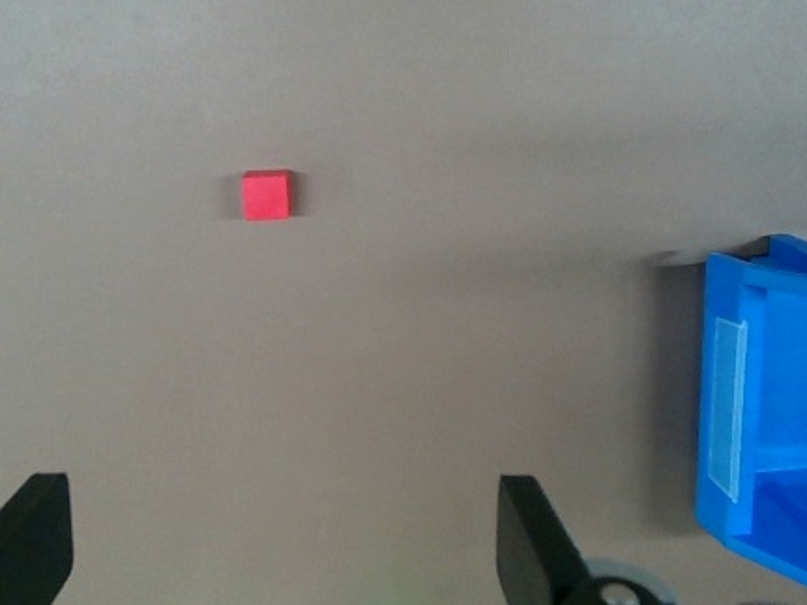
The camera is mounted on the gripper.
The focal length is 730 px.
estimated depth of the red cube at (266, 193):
56.7 cm
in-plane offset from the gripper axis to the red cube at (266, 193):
left by 4.1 cm, up by 6.9 cm
